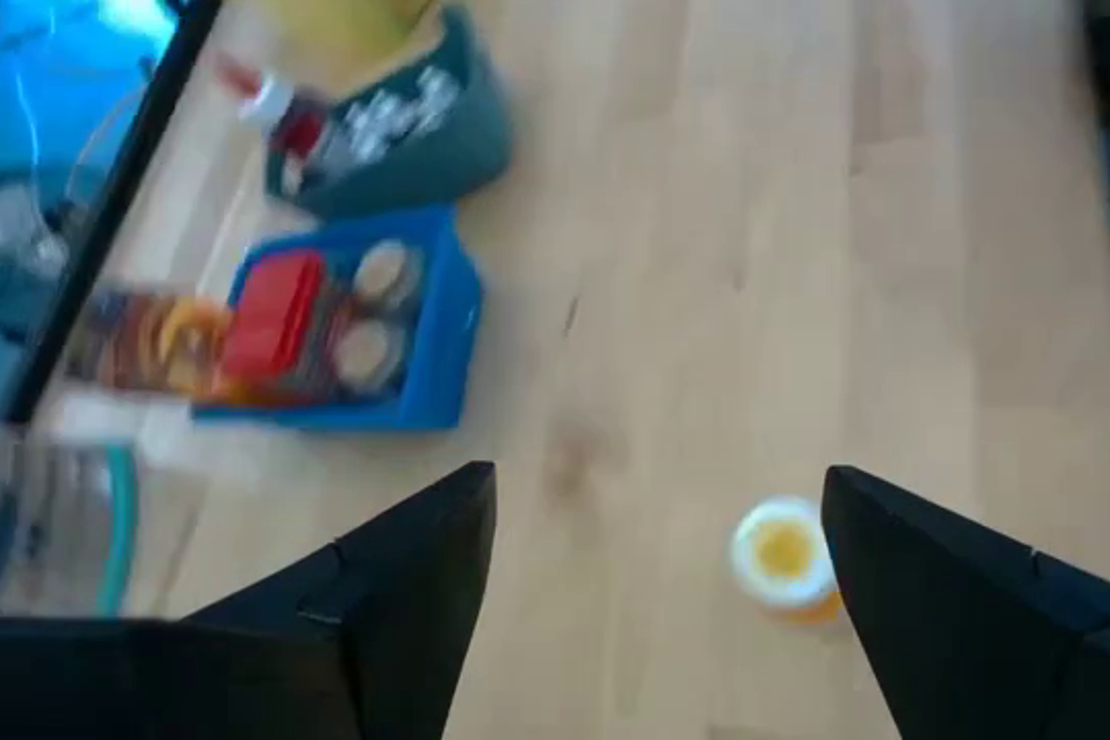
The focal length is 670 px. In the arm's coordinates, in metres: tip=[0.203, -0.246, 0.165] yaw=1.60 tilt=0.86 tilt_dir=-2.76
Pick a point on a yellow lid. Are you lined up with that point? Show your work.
Yellow lid: at (784, 556)
Where the gripper would land, going straight down: (744, 566)
Offset right in the image ≈ 0.011 m
Offset up in the image ≈ 0.002 m
Image right, in the arm's axes = (cos(yaw), sin(yaw)) = (cos(1.60), sin(1.60)) = (-0.029, 1.000)
Image up, in the arm's axes = (-sin(yaw), cos(yaw)) = (-1.000, -0.029)
Move = offset right × image right + offset up × image up = 0.011 × (-0.029, 1.000) + 0.002 × (-1.000, -0.029) = (-0.002, 0.011) m
Goal = tip + move = (0.203, -0.246) + (-0.002, 0.011) = (0.201, -0.235) m
Length of the move = √((-0.002)² + 0.011²) = 0.011 m
Lined up (within 0.02 m)? 0.011 < 0.02, so yes
